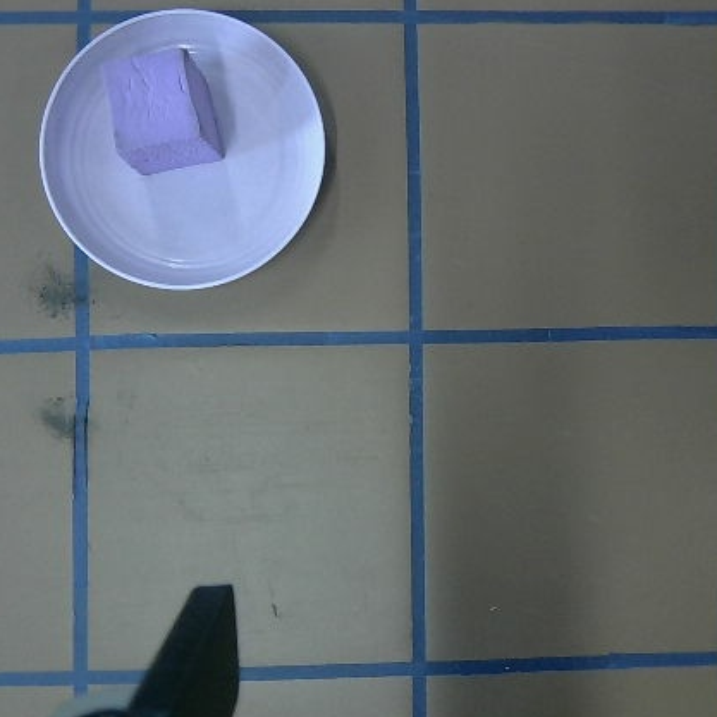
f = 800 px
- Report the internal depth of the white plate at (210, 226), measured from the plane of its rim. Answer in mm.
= 22
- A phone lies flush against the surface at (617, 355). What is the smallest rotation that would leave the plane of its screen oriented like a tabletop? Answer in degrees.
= 0
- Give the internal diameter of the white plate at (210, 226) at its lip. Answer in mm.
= 184
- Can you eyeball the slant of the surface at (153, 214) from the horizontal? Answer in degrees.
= 2
